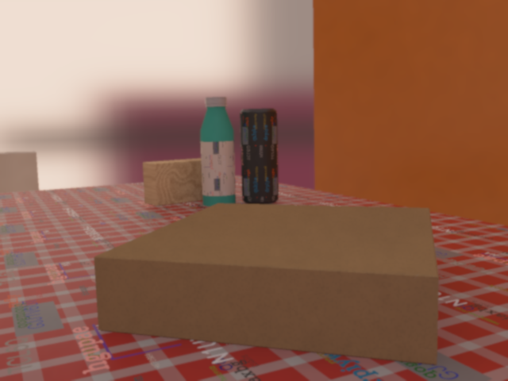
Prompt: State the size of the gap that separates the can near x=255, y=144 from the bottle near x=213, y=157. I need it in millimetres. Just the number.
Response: 10

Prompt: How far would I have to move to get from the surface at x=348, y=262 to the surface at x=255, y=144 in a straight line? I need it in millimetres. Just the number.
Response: 483

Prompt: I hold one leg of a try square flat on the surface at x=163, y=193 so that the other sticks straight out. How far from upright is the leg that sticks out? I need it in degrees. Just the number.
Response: 90

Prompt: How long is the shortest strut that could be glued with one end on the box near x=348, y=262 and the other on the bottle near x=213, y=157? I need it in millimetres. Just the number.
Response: 258

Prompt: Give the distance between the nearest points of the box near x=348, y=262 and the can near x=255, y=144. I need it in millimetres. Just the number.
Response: 268

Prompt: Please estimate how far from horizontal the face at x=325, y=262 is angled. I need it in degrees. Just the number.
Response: 0

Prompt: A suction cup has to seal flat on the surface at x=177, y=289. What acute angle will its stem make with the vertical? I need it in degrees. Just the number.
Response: 90

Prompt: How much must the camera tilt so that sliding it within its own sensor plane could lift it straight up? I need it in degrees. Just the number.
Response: 7

